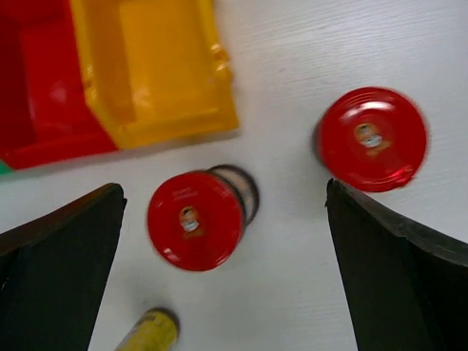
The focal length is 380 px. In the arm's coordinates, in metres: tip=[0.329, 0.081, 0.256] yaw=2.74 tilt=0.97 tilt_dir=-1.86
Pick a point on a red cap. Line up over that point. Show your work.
Red cap: at (194, 211)
Going straight down, the gripper lands at: (273, 178)
Offset right in the image ≈ -0.041 m
Offset up in the image ≈ -0.019 m
Image right, in the arm's axes = (cos(yaw), sin(yaw)) = (cos(2.74), sin(2.74)) = (-0.920, 0.391)
Image up, in the arm's axes = (-sin(yaw), cos(yaw)) = (-0.391, -0.920)
Move = offset right × image right + offset up × image up = -0.041 × (-0.920, 0.391) + (-0.019) × (-0.391, -0.920) = (0.045, 0.001) m
Goal = tip + move = (0.329, 0.081) + (0.045, 0.001) = (0.374, 0.082) m
Distance to move = √(0.045² + 0.001²) = 0.045 m
Lined up before the move (within 0.02 m)? 0.045 ≥ 0.02, so no
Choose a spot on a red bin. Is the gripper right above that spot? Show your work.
Red bin: at (28, 111)
Going straight down, the gripper lands at: (273, 178)
Offset right in the image ≈ -0.261 m
Offset up in the image ≈ 0.074 m
Image right, in the arm's axes = (cos(yaw), sin(yaw)) = (cos(2.74), sin(2.74)) = (-0.920, 0.391)
Image up, in the arm's axes = (-sin(yaw), cos(yaw)) = (-0.391, -0.920)
Move = offset right × image right + offset up × image up = -0.261 × (-0.920, 0.391) + 0.074 × (-0.391, -0.920) = (0.211, -0.170) m
Goal = tip + move = (0.329, 0.081) + (0.211, -0.170) = (0.540, -0.089) m
Distance to move = √(0.211² + (-0.170)²) = 0.271 m
Lined up (within 0.02 m)? 0.271 ≥ 0.02, so no
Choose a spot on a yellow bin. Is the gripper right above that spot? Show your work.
Yellow bin: at (156, 76)
Going straight down, the gripper lands at: (273, 178)
Offset right in the image ≈ -0.117 m
Offset up in the image ≈ 0.106 m
Image right, in the arm's axes = (cos(yaw), sin(yaw)) = (cos(2.74), sin(2.74)) = (-0.920, 0.391)
Image up, in the arm's axes = (-sin(yaw), cos(yaw)) = (-0.391, -0.920)
Move = offset right × image right + offset up × image up = -0.117 × (-0.920, 0.391) + 0.106 × (-0.391, -0.920) = (0.066, -0.143) m
Goal = tip + move = (0.329, 0.081) + (0.066, -0.143) = (0.395, -0.062) m
Distance to move = √(0.066² + (-0.143)²) = 0.157 m
Lined up (within 0.02 m)? 0.157 ≥ 0.02, so no
